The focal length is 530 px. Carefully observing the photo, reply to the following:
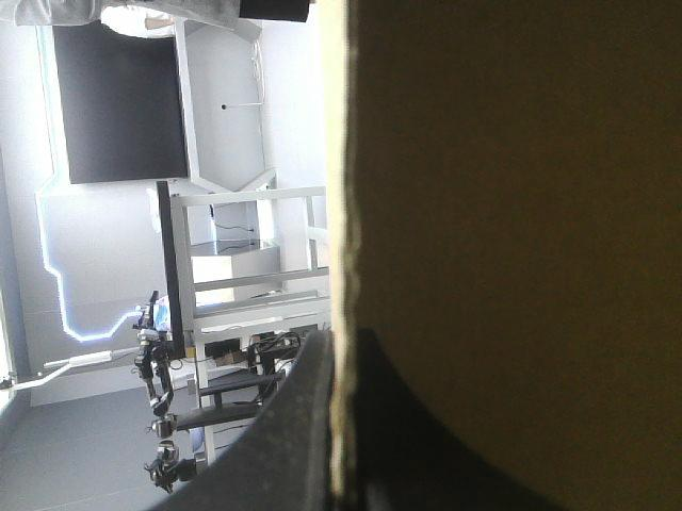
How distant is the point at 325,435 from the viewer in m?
0.077

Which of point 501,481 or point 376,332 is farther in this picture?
point 376,332

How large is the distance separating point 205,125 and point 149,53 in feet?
2.558

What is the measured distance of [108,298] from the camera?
15.106 ft

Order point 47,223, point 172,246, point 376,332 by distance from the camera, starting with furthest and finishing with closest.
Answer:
point 47,223 > point 172,246 > point 376,332

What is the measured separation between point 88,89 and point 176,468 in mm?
3382

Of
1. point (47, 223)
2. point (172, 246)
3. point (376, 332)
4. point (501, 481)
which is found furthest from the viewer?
point (47, 223)

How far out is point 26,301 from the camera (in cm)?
446.5

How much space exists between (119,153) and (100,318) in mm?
1463

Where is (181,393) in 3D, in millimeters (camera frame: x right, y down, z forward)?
(-913, 967, 3120)

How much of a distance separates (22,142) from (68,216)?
2.365ft

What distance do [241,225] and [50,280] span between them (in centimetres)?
182.1

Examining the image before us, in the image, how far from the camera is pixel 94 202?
4603 mm

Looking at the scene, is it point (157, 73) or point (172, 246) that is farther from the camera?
point (157, 73)

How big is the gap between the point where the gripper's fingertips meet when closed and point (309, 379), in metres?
0.029

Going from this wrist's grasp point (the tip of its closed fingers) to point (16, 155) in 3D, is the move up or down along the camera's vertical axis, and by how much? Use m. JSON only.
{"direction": "up", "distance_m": 0.650}

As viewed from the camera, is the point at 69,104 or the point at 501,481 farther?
the point at 69,104

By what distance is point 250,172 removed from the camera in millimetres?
5213

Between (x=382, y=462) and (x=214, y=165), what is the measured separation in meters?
5.229

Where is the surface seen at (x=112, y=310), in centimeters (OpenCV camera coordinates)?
(-194.9, 70.5, 461.2)

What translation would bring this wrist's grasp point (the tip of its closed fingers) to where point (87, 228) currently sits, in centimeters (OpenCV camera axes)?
(-214.9, -4.1, 446.4)

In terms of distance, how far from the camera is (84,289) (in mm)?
4564

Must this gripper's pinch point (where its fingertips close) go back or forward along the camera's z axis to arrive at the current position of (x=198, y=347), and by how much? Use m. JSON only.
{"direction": "forward", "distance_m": 2.647}

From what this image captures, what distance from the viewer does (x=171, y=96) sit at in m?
4.868

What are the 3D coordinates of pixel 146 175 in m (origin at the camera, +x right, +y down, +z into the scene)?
(-1.722, -0.493, 4.793)

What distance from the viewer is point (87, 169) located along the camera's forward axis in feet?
15.312

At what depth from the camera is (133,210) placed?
466.8 cm
